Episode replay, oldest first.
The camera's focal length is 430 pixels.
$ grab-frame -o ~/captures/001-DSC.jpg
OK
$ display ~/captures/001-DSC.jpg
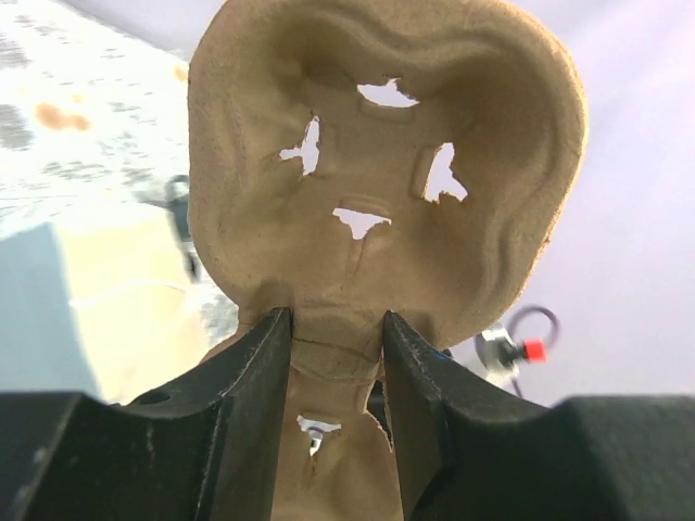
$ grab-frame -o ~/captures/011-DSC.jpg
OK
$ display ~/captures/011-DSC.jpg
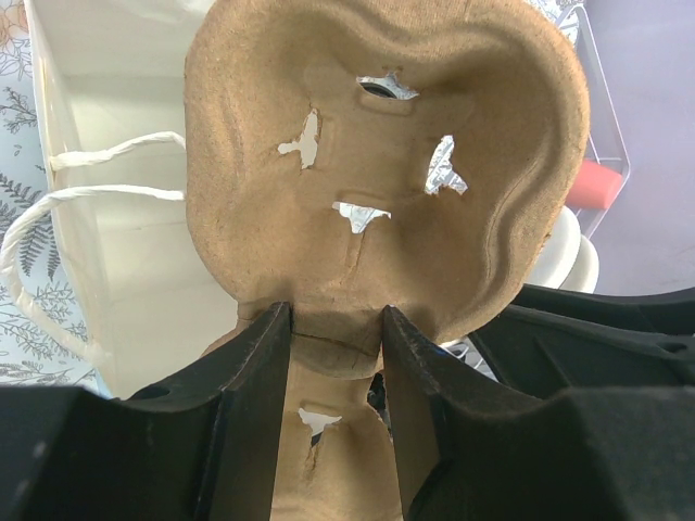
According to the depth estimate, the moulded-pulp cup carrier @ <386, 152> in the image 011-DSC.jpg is 6.0 inches from the camera.
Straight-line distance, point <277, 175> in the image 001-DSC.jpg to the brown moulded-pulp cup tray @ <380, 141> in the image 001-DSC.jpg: 1.6 inches.
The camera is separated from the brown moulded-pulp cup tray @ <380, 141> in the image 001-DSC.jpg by 6.0 inches.
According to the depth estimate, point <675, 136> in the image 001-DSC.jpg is 24.7 inches from the camera.
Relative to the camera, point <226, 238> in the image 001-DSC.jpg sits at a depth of 5.2 inches.
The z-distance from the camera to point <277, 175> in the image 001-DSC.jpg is 5.5 inches.
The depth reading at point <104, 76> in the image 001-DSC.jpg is 25.9 inches.
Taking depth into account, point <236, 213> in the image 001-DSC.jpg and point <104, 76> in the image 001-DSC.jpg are 27.0 inches apart.
